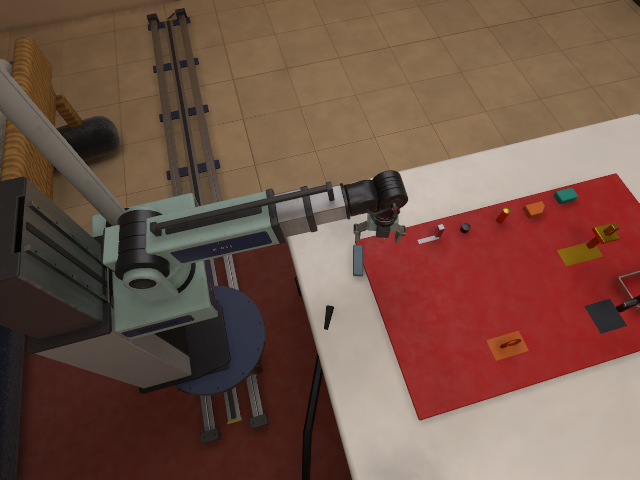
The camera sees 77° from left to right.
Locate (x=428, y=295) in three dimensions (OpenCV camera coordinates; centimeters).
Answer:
(31.3, 16.0, 115.9)

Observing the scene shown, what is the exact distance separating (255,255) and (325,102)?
3.657ft

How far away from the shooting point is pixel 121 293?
39.56 inches

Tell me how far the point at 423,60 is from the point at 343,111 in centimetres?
70.1

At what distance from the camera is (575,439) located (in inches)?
39.05

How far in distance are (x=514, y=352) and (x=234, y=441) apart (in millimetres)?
1151

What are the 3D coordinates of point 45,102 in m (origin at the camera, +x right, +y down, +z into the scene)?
(-1.210, -0.606, 1.773)

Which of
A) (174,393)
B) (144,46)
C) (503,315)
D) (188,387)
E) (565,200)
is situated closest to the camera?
(503,315)

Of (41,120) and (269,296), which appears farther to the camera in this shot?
(269,296)

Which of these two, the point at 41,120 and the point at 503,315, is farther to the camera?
the point at 503,315

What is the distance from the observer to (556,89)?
252.5cm

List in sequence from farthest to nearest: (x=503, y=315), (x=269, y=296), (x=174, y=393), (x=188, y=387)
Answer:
(x=269, y=296)
(x=174, y=393)
(x=188, y=387)
(x=503, y=315)

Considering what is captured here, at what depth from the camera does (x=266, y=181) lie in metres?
2.238

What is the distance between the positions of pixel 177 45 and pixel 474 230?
8.146ft

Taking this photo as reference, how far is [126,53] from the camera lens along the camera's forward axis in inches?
107.99

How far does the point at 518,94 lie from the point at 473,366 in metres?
2.079

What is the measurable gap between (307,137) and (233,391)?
1.447 metres

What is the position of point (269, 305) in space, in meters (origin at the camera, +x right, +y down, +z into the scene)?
(-0.238, 0.308, 1.892)

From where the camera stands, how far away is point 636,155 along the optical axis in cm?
138.6

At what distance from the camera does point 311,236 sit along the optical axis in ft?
4.140

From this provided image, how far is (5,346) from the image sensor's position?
66.63 inches

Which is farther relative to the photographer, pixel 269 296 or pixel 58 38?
pixel 58 38

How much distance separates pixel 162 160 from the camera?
91.23 inches
